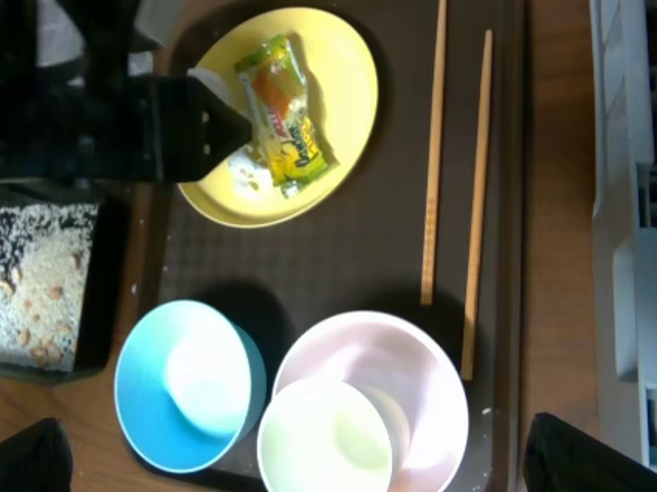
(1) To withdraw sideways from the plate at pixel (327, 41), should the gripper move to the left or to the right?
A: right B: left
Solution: B
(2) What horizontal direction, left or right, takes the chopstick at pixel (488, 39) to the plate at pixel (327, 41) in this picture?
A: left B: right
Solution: A
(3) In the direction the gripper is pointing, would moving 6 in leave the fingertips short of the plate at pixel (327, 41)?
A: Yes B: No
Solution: A
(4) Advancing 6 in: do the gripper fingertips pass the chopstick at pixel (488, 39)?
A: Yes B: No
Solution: B
